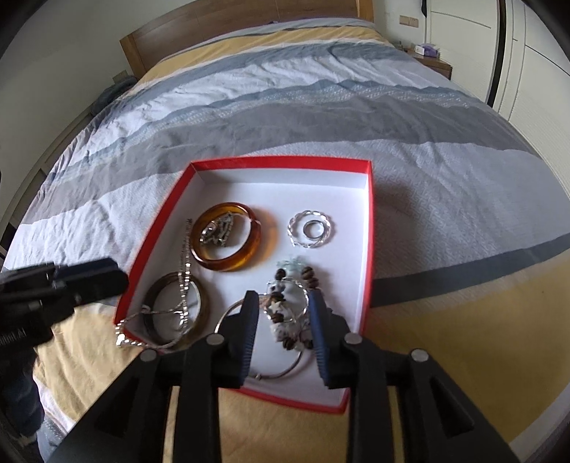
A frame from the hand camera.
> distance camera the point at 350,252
Looks like 7.3 inches.
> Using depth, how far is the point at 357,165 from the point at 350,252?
roughly 3.2 inches
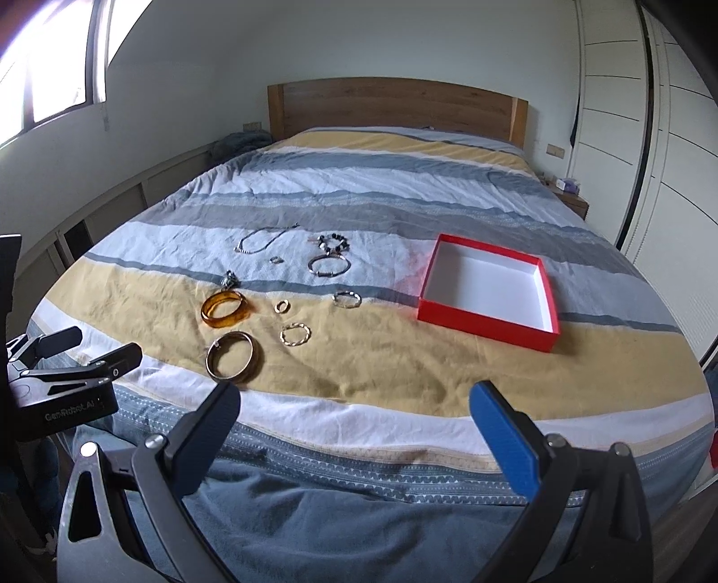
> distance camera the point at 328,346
Looks like 12.9 inches.
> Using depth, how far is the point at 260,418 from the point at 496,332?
roughly 11.8 inches
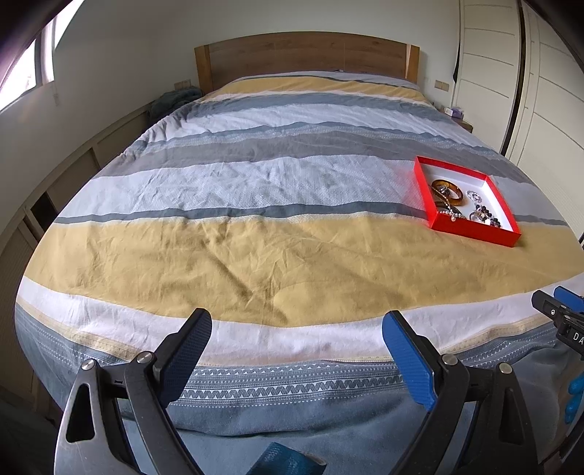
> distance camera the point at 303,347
Looks like 8.1 inches.
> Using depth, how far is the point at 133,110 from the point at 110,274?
roughly 68.1 inches
